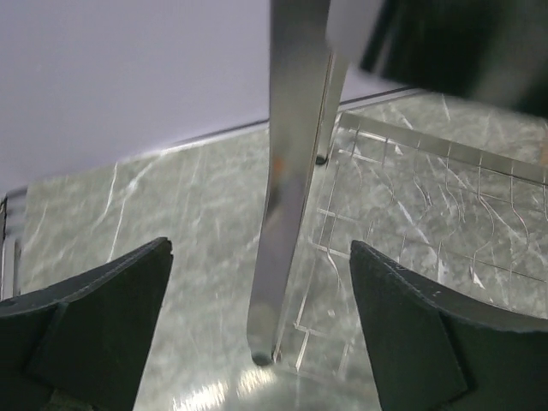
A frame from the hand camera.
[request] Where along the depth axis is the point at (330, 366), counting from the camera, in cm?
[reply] The depth is 34.1 centimetres.
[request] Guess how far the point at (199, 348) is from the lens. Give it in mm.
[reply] 347 millimetres, roughly.
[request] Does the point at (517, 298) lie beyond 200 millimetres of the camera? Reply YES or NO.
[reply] YES
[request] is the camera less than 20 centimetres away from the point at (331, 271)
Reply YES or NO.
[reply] NO
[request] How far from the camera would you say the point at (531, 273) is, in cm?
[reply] Maybe 39.3 centimetres.
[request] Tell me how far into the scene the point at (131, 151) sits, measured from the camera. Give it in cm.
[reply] The point at (131, 151) sits about 46.4 centimetres away.
